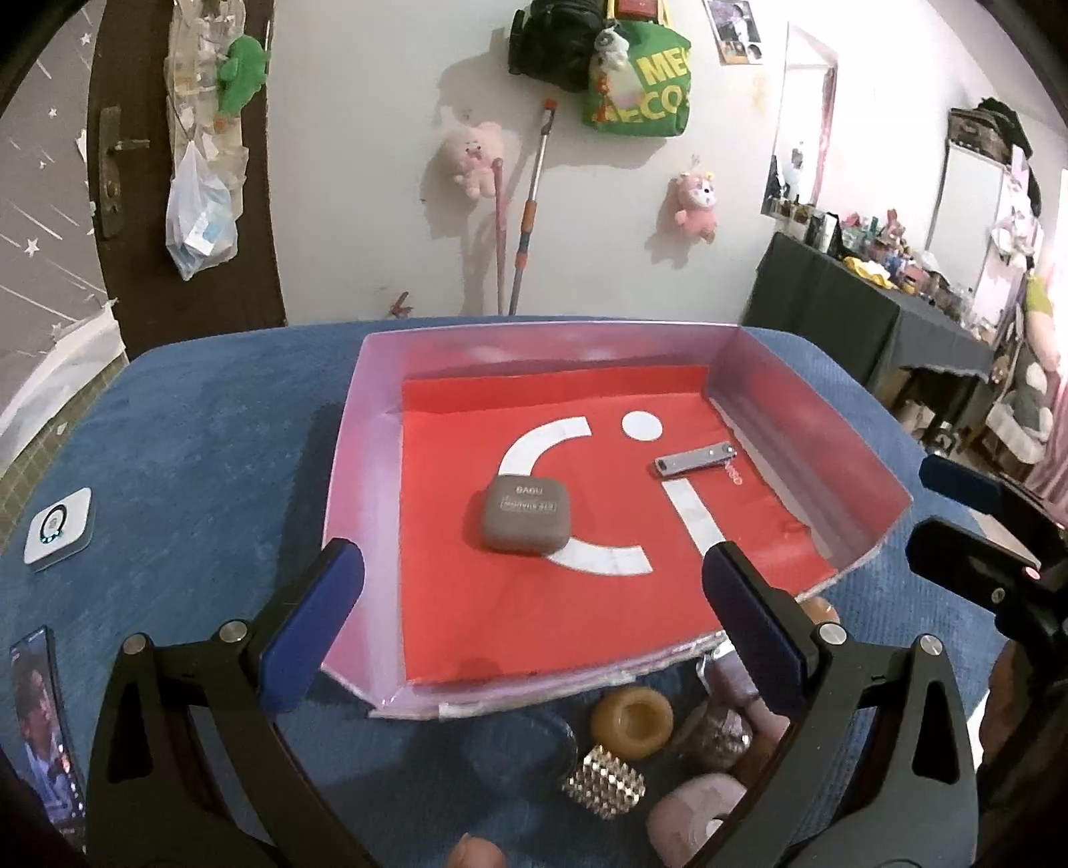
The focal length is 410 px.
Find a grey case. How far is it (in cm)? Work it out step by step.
Location: (526, 513)
Endpoints: (481, 511), (569, 518)
Span in pixels = √((569 - 481)² + (518 - 511)²) = 88 px
True span ≈ 4.8 cm
Depth = focal length × true span / span in pixels = 410 × 4.8 / 88 = 22.4 cm
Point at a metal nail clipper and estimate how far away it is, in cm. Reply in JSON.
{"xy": [695, 459], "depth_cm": 27.6}
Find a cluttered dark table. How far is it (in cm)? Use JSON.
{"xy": [868, 301], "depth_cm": 88.9}
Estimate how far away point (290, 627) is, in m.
0.066
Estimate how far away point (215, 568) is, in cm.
18.2
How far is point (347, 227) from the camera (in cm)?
113.3
